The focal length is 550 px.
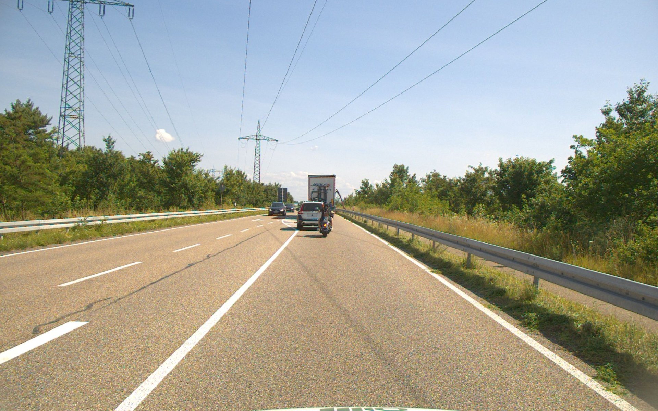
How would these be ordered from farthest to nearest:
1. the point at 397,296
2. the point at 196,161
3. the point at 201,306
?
the point at 196,161
the point at 397,296
the point at 201,306

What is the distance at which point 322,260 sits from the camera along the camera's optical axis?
581 inches

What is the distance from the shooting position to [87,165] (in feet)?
135

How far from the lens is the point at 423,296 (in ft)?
30.5

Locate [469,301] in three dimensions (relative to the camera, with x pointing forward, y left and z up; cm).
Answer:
(877, -214, -151)

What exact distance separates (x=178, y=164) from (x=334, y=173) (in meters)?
14.7

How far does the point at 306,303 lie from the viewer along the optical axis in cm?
840

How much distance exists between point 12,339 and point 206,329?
202 centimetres

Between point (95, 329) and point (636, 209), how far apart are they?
15.0 m

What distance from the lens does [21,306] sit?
7.87 meters

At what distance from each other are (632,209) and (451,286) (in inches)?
339

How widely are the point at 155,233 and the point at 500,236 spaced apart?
15.2 metres

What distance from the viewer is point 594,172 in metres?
17.5

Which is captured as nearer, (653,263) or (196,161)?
(653,263)

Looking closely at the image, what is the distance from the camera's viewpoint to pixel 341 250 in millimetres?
17820

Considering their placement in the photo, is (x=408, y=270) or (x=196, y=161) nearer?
(x=408, y=270)

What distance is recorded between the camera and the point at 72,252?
1581 cm

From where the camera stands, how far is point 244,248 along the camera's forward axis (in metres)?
18.2

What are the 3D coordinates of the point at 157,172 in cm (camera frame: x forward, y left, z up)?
(4719, 1505, 238)

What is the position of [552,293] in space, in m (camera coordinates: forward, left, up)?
(9.86, -3.89, -1.55)

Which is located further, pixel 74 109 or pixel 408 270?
pixel 74 109

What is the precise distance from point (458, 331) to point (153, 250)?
12.4 m

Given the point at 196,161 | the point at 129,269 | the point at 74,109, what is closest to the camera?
the point at 129,269
